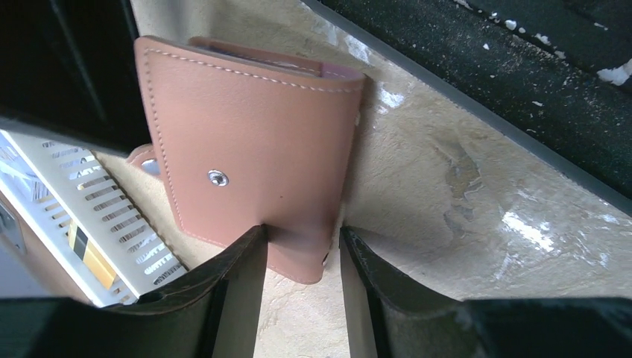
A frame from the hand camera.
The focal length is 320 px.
lateral correction for the card holder at [251, 110]: Left
the card holder at [251, 110] forward separation from the jaw tips along the gripper's pointing direction: 1 centimeter
